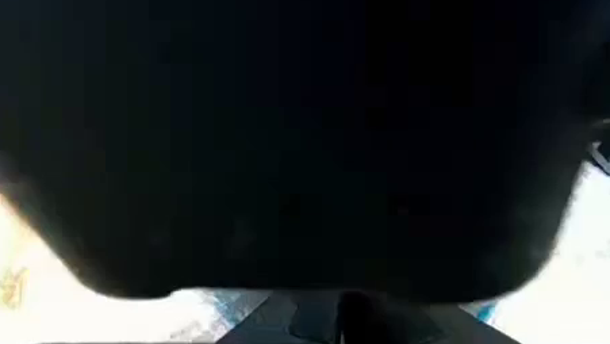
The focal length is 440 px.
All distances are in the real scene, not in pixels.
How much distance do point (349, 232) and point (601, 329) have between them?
0.719 feet

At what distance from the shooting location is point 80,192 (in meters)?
0.045

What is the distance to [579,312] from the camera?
210mm

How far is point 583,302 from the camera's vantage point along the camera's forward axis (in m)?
0.213

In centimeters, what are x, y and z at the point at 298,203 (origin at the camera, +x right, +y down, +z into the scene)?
(-0.1, 0.3, 4.5)

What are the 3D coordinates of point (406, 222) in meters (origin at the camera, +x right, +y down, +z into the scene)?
(0.011, 0.005, 0.046)

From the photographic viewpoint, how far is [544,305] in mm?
213

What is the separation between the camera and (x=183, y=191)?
0.044 m

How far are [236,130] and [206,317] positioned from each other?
0.611 feet

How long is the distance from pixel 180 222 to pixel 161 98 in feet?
0.048

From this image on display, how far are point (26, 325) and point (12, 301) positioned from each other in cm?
1.8

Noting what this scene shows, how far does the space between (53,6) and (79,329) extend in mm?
211

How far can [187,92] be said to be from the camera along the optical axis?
0.125 ft

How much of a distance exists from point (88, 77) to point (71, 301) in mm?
214

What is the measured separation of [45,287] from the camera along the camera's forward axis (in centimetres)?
22.0

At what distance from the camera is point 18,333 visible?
203 millimetres

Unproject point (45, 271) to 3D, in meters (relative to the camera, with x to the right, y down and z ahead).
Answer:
(-0.136, 0.052, 0.226)

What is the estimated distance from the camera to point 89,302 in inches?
8.41
